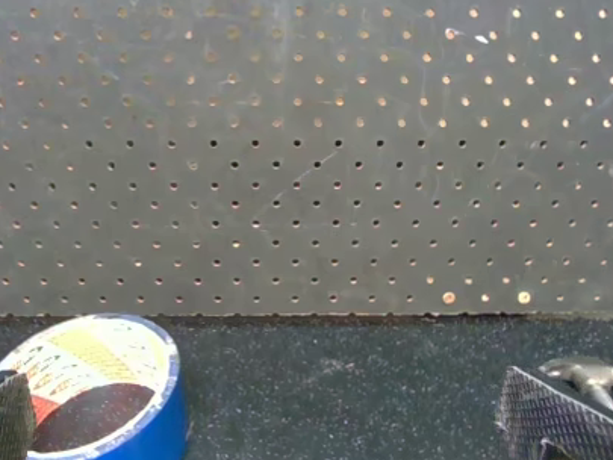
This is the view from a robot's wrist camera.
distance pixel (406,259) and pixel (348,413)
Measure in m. It's about 0.108 m.
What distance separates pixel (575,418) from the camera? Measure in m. The camera is 0.081 m from pixel (575,418).
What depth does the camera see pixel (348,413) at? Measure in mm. Looks like 273 mm.
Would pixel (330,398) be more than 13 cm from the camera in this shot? Yep.
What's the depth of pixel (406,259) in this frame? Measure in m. Estimated at 0.331 m.
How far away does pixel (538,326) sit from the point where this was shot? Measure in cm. Looks like 34.2 cm.
